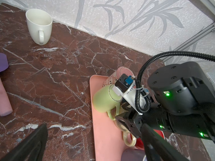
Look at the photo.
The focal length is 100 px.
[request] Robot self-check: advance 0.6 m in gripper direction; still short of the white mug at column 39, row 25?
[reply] No
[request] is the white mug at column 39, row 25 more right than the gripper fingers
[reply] No
